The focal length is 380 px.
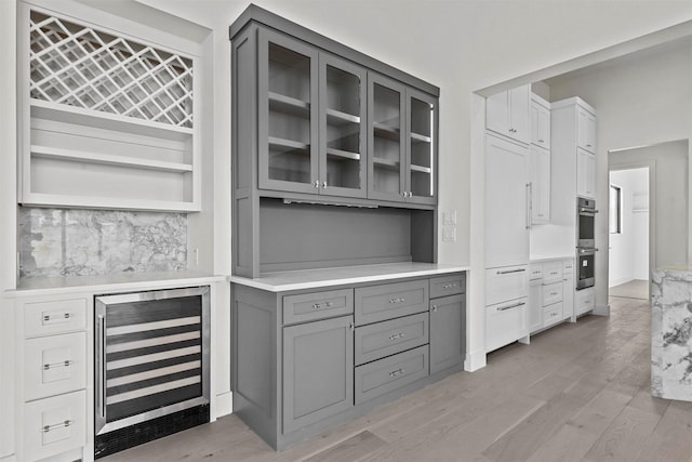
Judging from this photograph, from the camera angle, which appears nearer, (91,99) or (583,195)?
(91,99)

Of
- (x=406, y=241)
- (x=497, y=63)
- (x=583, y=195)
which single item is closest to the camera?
(x=497, y=63)

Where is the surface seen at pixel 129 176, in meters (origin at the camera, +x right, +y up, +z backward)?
(-1.39, 0.35, -2.45)

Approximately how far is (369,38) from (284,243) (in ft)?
5.87

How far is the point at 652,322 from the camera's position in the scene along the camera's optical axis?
2.69 metres

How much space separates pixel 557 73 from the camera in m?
2.69

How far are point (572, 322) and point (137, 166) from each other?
4973mm

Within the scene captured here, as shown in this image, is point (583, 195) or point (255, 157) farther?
point (583, 195)

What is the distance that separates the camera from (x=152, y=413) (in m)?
2.06

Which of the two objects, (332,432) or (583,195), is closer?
(332,432)

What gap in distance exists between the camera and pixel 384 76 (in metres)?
2.91

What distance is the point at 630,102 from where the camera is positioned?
5.00 m

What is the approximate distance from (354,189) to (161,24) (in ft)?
5.11

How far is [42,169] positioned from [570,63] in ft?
10.8

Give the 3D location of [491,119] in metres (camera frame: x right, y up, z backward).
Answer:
(1.26, 0.97, -3.33)

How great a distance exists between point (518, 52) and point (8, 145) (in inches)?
122

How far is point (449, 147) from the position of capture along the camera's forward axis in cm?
328

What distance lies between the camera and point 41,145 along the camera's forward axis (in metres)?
2.14

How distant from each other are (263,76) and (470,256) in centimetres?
207

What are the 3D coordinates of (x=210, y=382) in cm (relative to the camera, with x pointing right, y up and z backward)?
(-81, -90, -228)

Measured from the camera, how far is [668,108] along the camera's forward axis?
474cm

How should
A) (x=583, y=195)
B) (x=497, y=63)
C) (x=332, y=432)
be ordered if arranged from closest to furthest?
(x=332, y=432)
(x=497, y=63)
(x=583, y=195)

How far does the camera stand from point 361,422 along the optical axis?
89.7 inches
